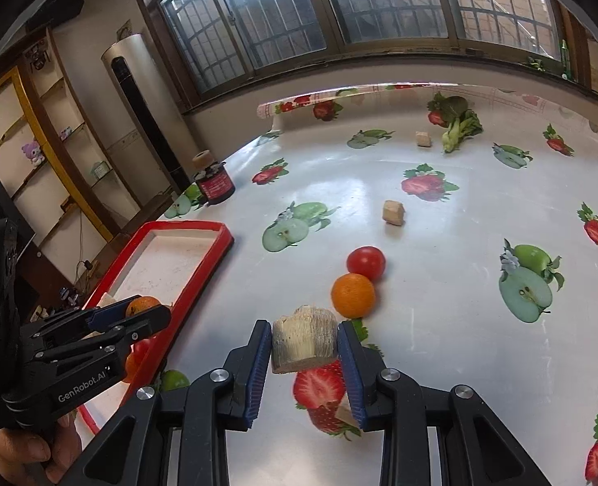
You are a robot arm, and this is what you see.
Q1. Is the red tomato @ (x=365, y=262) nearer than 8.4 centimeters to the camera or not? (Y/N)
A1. N.

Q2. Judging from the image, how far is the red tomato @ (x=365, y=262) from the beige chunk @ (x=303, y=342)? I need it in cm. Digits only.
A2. 10.6

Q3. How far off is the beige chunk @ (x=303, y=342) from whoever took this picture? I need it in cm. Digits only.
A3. 11.1

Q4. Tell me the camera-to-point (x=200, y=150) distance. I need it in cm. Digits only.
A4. 208.2

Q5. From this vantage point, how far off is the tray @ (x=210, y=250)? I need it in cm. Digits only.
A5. 27.5

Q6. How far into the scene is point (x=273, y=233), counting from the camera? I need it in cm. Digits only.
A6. 30.9

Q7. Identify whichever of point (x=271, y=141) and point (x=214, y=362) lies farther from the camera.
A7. point (x=271, y=141)

